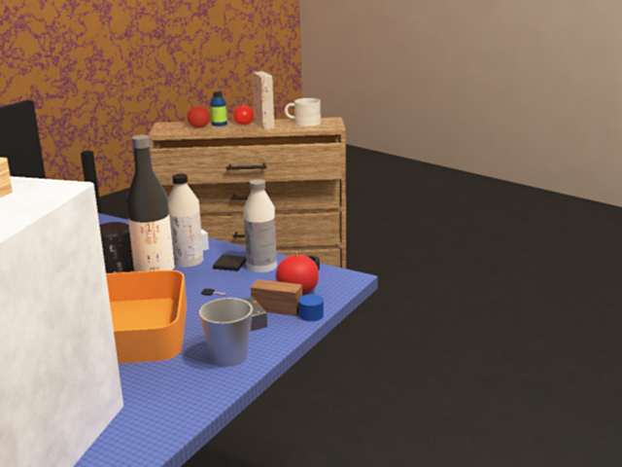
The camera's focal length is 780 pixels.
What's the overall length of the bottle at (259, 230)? 0.6 ft
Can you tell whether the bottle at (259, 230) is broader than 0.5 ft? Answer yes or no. no
